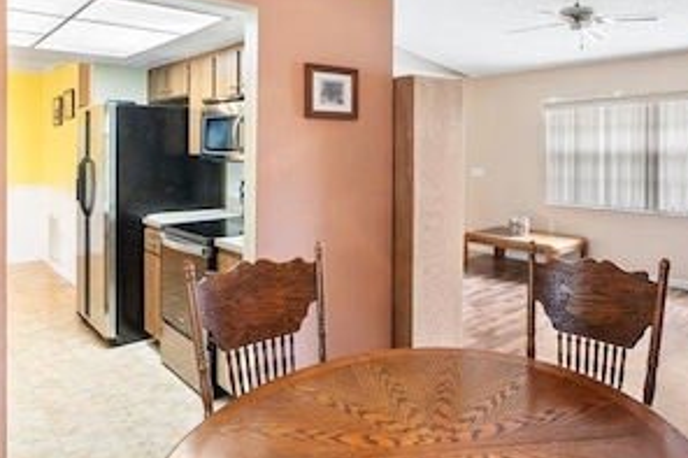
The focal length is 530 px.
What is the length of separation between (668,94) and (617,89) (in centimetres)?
54

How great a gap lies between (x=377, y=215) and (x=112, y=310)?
2.21 meters

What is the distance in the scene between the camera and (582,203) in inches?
227

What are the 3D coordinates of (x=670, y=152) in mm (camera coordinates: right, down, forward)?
(3359, -789, 4910)

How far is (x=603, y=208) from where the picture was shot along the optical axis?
5.57 m

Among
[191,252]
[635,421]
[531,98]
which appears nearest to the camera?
[635,421]

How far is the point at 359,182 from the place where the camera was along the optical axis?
9.73 feet

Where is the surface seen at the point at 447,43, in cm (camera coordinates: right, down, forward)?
(114, -201, 531)

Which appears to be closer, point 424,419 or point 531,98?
point 424,419

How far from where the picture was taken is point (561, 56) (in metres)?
5.26

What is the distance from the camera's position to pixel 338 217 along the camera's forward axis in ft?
9.57

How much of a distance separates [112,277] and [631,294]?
357 centimetres

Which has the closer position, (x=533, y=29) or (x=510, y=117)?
(x=533, y=29)

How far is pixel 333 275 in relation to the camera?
2.93 metres

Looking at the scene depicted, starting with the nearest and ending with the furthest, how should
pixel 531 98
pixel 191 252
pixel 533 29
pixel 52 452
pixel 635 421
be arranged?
1. pixel 635 421
2. pixel 52 452
3. pixel 191 252
4. pixel 533 29
5. pixel 531 98

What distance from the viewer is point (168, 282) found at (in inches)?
148

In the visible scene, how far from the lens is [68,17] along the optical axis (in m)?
3.39

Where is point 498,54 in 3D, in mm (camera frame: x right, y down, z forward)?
(1740, -1946, 5431)

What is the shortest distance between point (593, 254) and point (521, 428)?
508cm

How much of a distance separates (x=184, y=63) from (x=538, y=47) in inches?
133

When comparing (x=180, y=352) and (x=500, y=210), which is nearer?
(x=180, y=352)

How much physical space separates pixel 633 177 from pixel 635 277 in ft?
13.9

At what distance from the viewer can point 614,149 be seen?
5.35m
